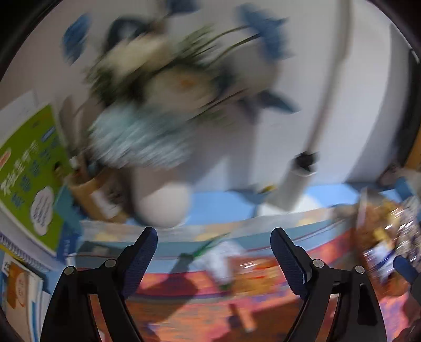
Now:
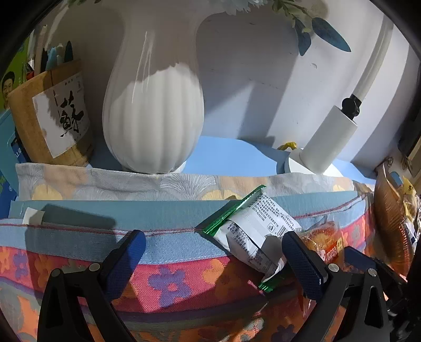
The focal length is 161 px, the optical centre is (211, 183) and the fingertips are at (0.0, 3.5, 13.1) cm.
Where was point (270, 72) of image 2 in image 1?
[236, 145]
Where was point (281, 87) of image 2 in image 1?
[249, 152]
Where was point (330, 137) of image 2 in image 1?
[289, 187]
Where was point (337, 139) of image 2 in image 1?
[295, 188]
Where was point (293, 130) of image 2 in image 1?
[272, 175]
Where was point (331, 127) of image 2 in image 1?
[287, 181]
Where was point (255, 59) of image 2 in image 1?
[222, 140]
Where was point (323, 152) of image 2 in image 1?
[286, 198]
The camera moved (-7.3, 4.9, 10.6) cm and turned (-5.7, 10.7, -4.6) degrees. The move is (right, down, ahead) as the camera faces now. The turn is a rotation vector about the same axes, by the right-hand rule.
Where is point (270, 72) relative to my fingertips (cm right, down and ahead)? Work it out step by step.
In image 1: (236, 145)
Lens distortion: too large to triangulate
Depth: about 15.6 cm
Right of the camera: about 7.4 cm
Down from the camera: about -13.9 cm
Offset = (right, down, depth) - fingertips = (7.4, -13.9, 15.6) - (0.0, 3.5, 13.1) = (7.4, -17.4, 2.5) cm
Would the fingertips close on that exact spot? no
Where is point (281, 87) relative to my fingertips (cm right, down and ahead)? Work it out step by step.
In image 1: (249, 152)
Lens distortion: too large to triangulate
Depth: about 17.4 cm
Right of the camera: about 9.5 cm
Down from the camera: about -13.0 cm
Offset = (right, down, depth) - fingertips = (9.5, -13.0, 17.4) - (0.0, 3.5, 13.1) = (9.5, -16.5, 4.3) cm
Would the fingertips close on that exact spot? no
